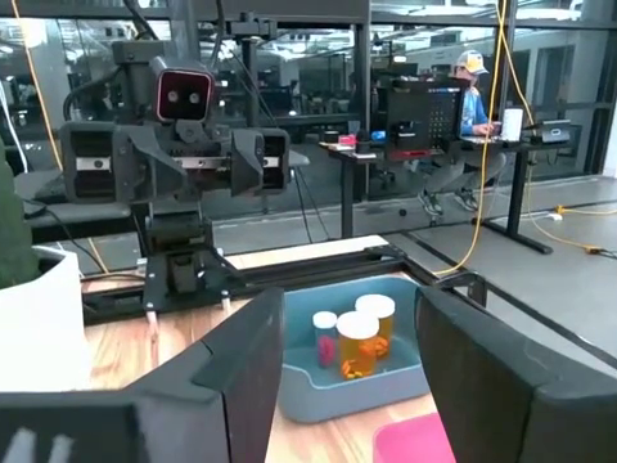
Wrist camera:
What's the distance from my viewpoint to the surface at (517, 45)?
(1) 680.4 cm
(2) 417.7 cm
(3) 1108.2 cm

2

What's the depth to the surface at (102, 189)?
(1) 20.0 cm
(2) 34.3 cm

2

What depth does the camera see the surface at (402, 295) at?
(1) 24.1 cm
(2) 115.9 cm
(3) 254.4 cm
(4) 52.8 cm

4

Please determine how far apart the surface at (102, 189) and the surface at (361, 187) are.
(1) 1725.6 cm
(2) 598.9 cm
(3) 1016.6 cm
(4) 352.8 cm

4

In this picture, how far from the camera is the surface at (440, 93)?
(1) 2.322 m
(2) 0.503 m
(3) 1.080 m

1

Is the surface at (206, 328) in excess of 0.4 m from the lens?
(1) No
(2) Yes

2

